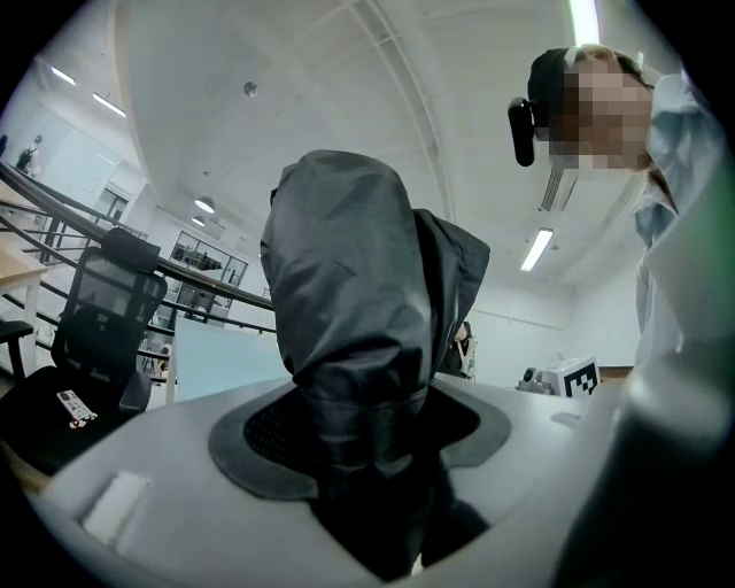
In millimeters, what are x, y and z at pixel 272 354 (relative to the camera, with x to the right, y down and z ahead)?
(-537, 374, 917)

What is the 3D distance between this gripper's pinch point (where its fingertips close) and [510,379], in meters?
4.523

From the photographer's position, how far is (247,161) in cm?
281.3

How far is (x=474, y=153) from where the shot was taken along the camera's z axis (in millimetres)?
1757

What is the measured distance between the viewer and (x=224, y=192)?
3.868 m

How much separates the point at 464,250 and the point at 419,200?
3.746m

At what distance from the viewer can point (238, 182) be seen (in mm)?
3470

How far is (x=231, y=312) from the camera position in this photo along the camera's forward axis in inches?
271.77

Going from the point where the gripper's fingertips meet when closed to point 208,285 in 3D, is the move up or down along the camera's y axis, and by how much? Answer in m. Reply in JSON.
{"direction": "up", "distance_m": 0.088}

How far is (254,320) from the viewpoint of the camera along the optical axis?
6386 millimetres

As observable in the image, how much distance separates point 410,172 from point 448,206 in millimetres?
899

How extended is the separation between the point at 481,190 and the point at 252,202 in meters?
5.763

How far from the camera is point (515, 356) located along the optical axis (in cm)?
291.4

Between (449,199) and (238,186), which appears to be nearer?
(449,199)

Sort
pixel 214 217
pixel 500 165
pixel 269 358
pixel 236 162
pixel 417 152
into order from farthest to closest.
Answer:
pixel 214 217, pixel 236 162, pixel 417 152, pixel 500 165, pixel 269 358

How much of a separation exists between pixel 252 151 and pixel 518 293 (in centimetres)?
659.6

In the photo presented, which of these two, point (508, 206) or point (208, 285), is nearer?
point (208, 285)

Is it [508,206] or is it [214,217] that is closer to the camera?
[508,206]

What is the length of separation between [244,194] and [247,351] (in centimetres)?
523.4

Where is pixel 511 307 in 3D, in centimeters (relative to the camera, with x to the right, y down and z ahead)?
(340.1, 37.9, 328.1)

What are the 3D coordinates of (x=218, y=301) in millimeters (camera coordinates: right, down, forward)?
(-6685, 492, 6601)

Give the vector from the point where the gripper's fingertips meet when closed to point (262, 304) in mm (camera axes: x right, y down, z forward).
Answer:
(-787, 55, 1105)

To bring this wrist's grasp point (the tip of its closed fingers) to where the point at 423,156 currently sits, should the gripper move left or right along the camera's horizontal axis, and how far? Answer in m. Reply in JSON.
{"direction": "right", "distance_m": 0.929}

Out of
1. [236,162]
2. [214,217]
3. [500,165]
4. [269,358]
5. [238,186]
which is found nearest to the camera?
[269,358]

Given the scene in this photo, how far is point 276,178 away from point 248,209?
86.21 inches

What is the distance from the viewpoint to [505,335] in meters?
3.143

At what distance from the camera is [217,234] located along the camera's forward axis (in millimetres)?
5068
